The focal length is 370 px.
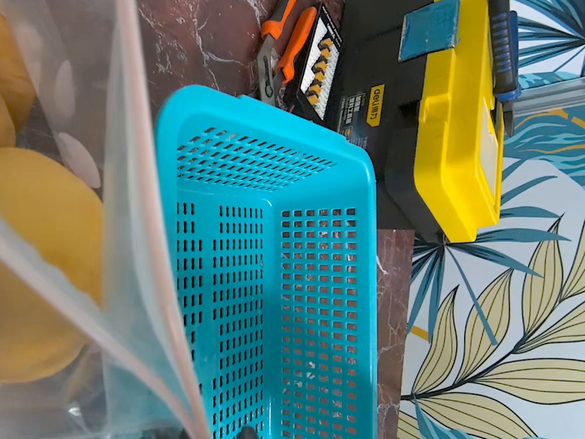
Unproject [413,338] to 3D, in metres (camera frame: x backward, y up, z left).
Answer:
(-0.831, -0.231, -0.238)

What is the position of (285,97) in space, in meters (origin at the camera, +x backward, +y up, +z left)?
(-0.450, 0.134, 0.012)

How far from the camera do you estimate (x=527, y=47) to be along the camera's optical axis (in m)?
0.751

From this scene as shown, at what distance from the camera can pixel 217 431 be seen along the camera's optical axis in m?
0.340

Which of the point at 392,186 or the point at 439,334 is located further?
the point at 439,334

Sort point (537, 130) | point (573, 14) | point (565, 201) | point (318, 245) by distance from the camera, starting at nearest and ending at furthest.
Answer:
point (318, 245) < point (573, 14) < point (565, 201) < point (537, 130)

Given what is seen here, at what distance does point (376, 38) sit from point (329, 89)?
0.078 m

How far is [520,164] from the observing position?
2.752ft

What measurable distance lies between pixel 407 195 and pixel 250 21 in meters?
0.241

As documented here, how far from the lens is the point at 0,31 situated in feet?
0.541

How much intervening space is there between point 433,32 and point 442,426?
0.645 m

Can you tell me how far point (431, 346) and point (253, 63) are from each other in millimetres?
647

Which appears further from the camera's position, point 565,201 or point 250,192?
point 565,201

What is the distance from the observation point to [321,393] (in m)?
0.394

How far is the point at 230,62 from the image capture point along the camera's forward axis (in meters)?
0.373

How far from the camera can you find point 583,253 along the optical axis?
743mm

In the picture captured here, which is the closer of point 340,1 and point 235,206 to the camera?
point 235,206

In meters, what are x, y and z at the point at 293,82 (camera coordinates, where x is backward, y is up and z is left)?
(-0.450, 0.149, 0.003)

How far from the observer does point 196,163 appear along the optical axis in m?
0.271

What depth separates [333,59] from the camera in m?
0.518

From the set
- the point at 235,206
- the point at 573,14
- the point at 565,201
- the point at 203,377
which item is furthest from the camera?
the point at 565,201

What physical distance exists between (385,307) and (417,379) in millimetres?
200

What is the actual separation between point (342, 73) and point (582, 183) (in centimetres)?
51.9
